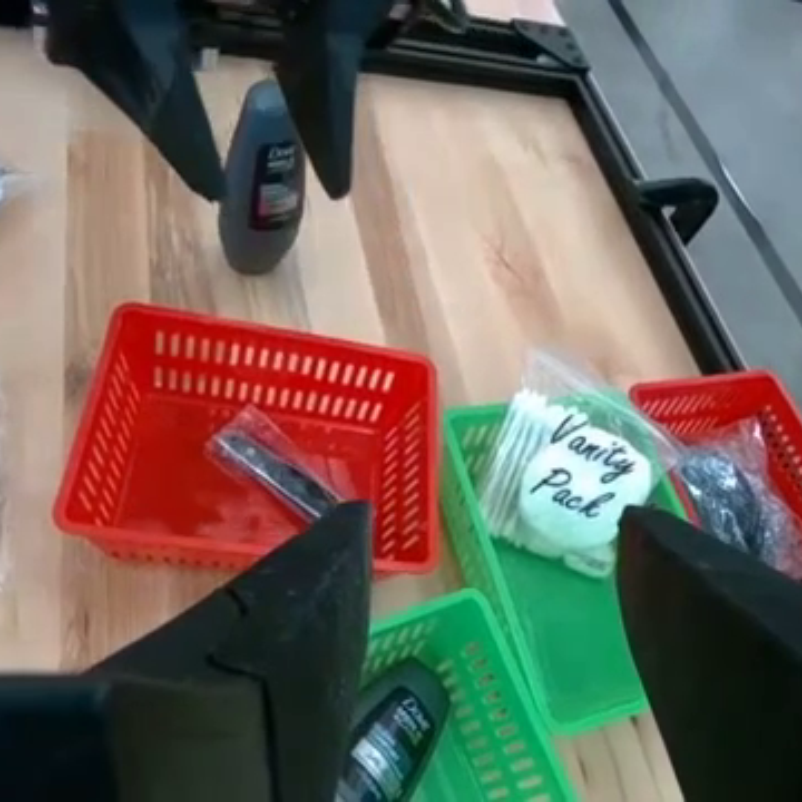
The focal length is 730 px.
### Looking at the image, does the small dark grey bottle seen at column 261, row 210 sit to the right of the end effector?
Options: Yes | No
No

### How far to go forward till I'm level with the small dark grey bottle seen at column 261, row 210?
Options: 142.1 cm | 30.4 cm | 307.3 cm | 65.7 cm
30.4 cm

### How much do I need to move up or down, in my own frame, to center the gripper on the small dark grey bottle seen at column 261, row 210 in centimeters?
Up by 1.7 cm

